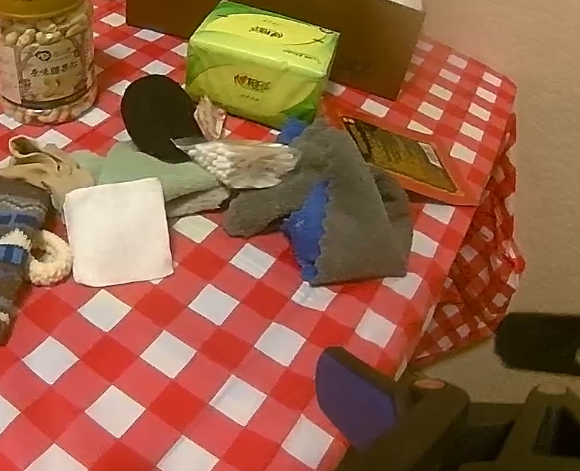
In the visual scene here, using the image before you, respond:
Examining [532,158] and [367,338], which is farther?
[532,158]

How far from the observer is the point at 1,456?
284mm

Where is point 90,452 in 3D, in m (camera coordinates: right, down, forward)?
(-0.113, 0.131, 0.305)

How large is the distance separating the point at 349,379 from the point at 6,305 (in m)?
0.288

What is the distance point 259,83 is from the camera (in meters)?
0.520

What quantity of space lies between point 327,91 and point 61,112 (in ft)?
0.965

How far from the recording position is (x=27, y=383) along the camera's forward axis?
12.64 inches

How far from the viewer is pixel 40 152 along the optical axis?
1.366 ft

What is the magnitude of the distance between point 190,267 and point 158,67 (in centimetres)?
28.0

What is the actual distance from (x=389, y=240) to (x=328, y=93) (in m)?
0.246

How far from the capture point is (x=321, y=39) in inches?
21.03

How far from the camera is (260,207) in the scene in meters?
0.450

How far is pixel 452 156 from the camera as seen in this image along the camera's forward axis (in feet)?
1.962

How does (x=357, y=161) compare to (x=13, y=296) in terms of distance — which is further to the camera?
(x=357, y=161)

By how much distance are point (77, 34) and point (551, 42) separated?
63.5 cm

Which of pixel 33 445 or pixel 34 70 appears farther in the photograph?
pixel 34 70

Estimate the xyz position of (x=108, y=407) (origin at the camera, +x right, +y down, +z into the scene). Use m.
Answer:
(-0.108, 0.109, 0.328)

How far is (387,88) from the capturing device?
63.9cm

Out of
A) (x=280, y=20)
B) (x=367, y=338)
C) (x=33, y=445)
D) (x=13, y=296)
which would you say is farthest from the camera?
(x=280, y=20)

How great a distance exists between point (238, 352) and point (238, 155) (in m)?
0.161

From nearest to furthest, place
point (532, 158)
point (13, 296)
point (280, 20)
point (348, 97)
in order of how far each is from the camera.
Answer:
point (13, 296)
point (280, 20)
point (348, 97)
point (532, 158)

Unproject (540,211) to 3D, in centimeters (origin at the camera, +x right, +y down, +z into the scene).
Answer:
(42.2, -3.5, 87.6)

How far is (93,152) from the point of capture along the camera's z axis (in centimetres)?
48.8
